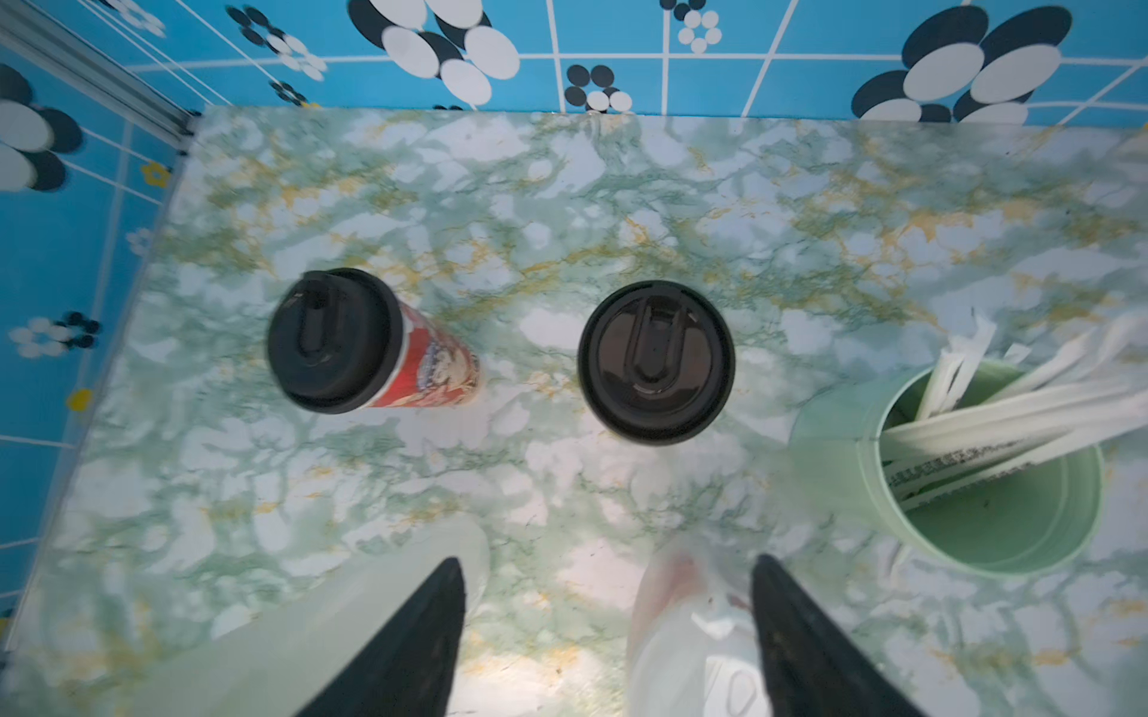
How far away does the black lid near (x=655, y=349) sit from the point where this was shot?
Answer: about 21.3 cm
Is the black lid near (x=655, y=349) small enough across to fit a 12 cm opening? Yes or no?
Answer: yes
